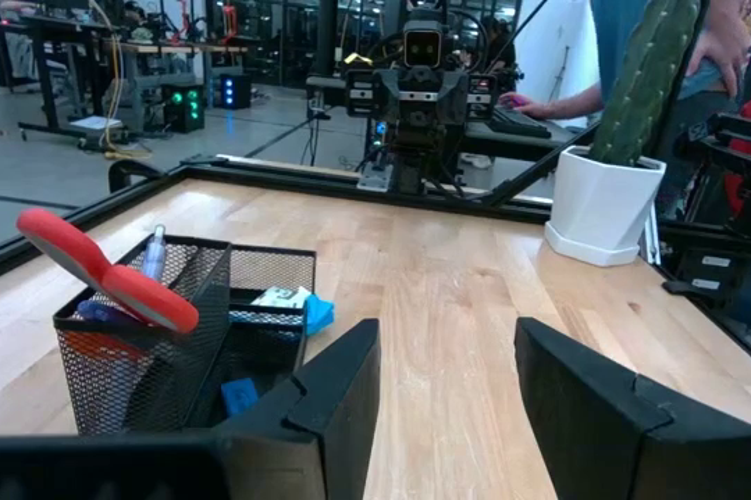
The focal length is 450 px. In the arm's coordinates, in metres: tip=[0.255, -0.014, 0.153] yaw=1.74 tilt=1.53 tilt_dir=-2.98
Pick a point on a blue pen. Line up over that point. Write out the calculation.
Blue pen: at (156, 250)
Where the gripper would land: below the image
Gap right in the image ≈ -0.146 m
Gap up in the image ≈ 0.144 m
Image right, in the arm's axes = (cos(yaw), sin(yaw)) = (cos(1.74), sin(1.74)) = (-0.168, 0.986)
Image up, in the arm's axes = (-sin(yaw), cos(yaw)) = (-0.986, -0.168)
Move = gap right × image right + gap up × image up = -0.146 × (-0.168, 0.986) + 0.144 × (-0.986, -0.168) = (-0.117, -0.168) m
Goal = tip + move = (0.255, -0.014) + (-0.117, -0.168) = (0.138, -0.182) m
Distance to move = √((-0.117)² + (-0.168)²) = 0.205 m
Lined up to begin with (within 0.02 m)? 0.205 ≥ 0.02, so no
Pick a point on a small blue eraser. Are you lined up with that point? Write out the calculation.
Small blue eraser: at (239, 390)
Where the gripper would land: below the image
Gap right in the image ≈ -0.100 m
Gap up in the image ≈ 0.147 m
Image right, in the arm's axes = (cos(yaw), sin(yaw)) = (cos(1.74), sin(1.74)) = (-0.168, 0.986)
Image up, in the arm's axes = (-sin(yaw), cos(yaw)) = (-0.986, -0.168)
Move = gap right × image right + gap up × image up = -0.100 × (-0.168, 0.986) + 0.147 × (-0.986, -0.168) = (-0.128, -0.123) m
Goal = tip + move = (0.255, -0.014) + (-0.128, -0.123) = (0.127, -0.137) m
Distance to move = √((-0.128)² + (-0.123)²) = 0.178 m
Lined up (within 0.02 m)? 0.178 ≥ 0.02, so no
